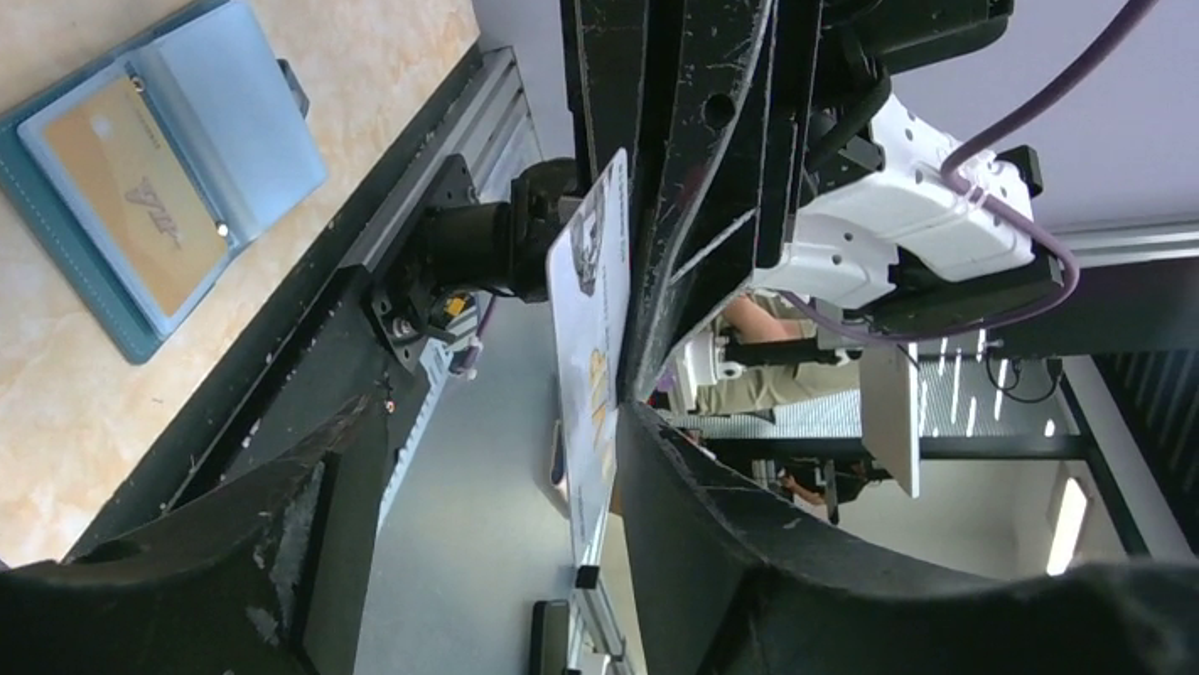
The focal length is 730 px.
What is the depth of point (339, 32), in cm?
45.7
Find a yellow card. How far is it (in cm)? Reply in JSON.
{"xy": [103, 137], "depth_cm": 27.7}
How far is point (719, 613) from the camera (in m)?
0.072
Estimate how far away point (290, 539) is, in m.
0.080
